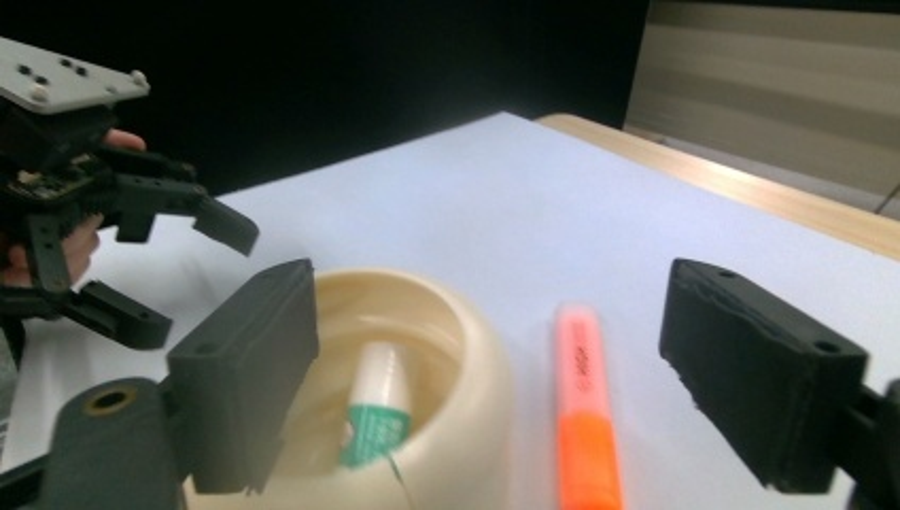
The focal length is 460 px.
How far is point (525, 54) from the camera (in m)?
1.044
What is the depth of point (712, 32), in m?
1.362
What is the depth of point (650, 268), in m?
0.314
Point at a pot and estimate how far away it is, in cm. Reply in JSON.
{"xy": [446, 351], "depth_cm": 17.1}
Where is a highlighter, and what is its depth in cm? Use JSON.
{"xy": [584, 415], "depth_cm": 20.9}
